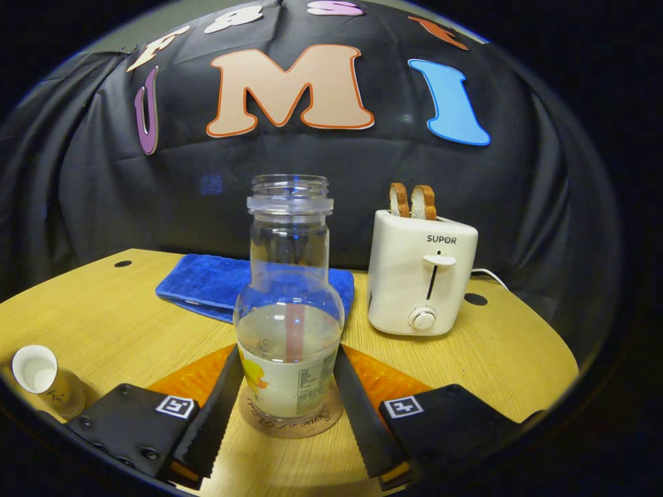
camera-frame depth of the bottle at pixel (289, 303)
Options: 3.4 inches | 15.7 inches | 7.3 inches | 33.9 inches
3.4 inches
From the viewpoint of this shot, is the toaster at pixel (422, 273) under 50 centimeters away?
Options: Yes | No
Yes
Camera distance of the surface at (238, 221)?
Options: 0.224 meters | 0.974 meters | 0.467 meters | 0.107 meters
0.467 meters
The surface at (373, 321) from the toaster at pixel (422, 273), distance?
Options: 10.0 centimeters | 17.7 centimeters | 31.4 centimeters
10.0 centimeters
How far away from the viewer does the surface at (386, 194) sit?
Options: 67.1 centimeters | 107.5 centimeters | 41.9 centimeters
41.9 centimeters
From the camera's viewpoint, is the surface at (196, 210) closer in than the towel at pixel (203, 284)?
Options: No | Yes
No
